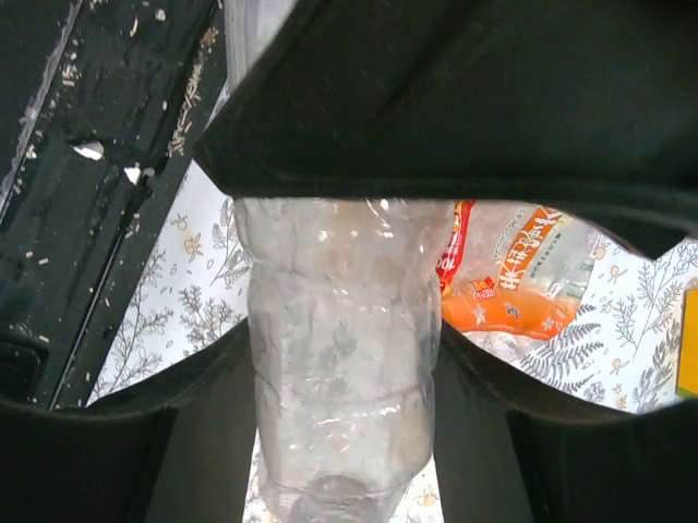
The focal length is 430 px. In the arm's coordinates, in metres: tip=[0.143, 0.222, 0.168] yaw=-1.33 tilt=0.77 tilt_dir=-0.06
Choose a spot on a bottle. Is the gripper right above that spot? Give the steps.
Bottle: at (345, 300)
Where the gripper would land: (345, 321)
Error right in the picture ≈ -0.011 m
Error up in the picture ≈ 0.017 m
Picture right, in the arm's axes = (cos(yaw), sin(yaw)) = (cos(-1.33), sin(-1.33)) = (0.238, -0.971)
Picture up, in the arm's axes = (-sin(yaw), cos(yaw)) = (0.971, 0.238)
Move = error right × picture right + error up × picture up = -0.011 × (0.238, -0.971) + 0.017 × (0.971, 0.238) = (0.014, 0.015) m
Goal = tip + move = (0.143, 0.222) + (0.014, 0.015) = (0.157, 0.237) m
Distance to move = √(0.014² + 0.015²) = 0.021 m
Lined up (within 0.02 m)? 0.021 ≥ 0.02, so no
